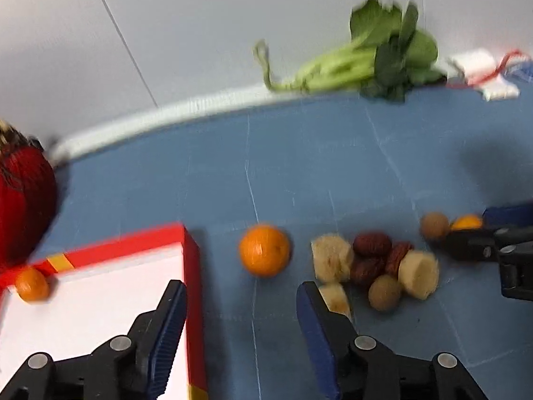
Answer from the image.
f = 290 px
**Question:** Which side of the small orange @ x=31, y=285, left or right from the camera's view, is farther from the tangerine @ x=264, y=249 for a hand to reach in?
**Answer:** left

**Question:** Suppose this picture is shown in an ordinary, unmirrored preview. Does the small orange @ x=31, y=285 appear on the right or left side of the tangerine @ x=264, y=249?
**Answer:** left

